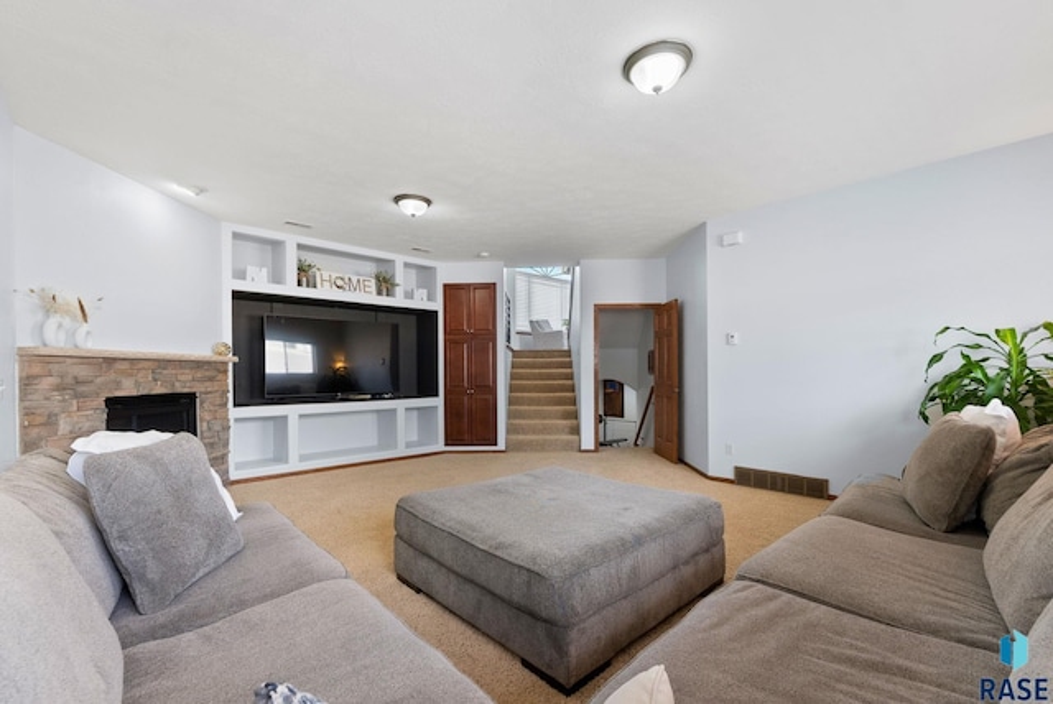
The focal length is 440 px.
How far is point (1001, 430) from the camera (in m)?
1.879
